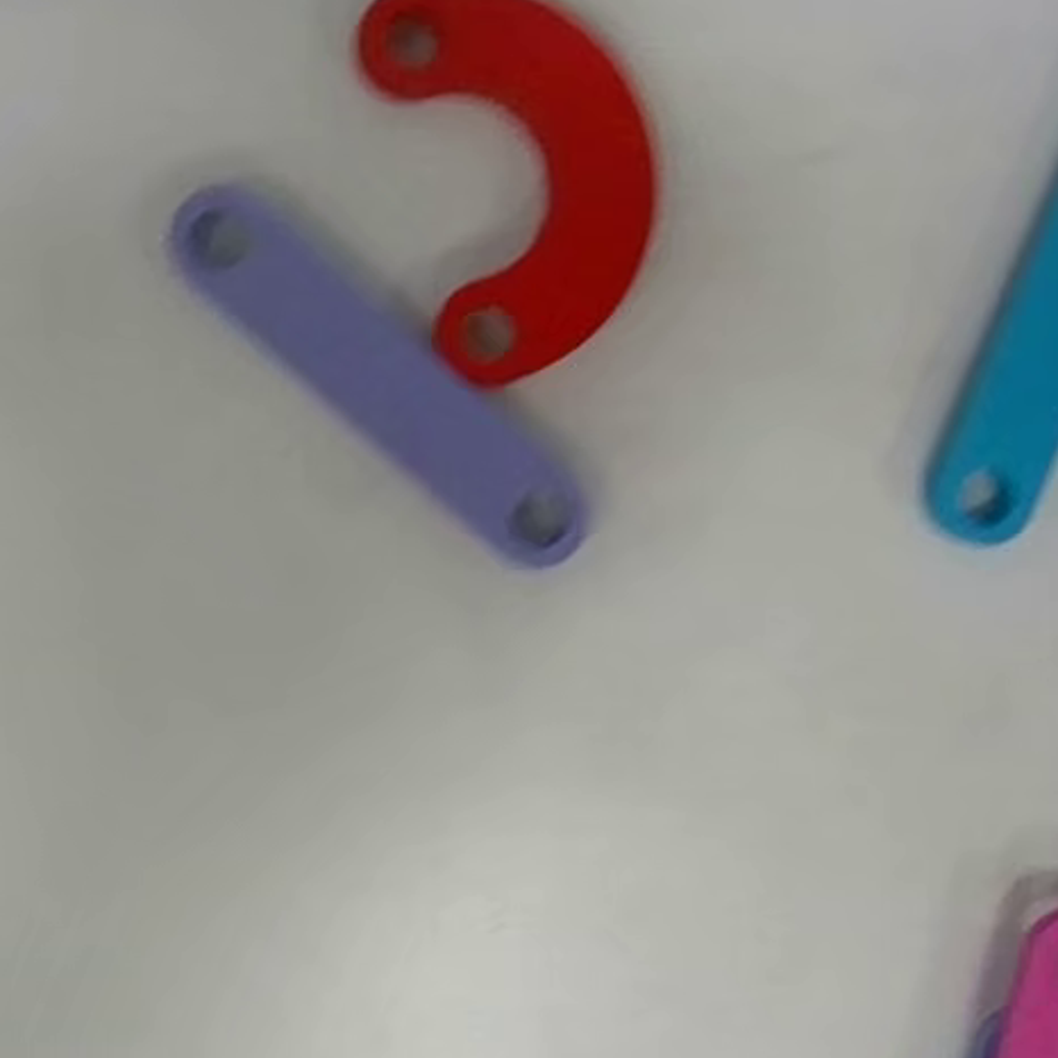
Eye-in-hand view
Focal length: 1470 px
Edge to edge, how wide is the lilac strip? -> 0.8in
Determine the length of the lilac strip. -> 3.5in
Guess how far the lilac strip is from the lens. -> 9.7in
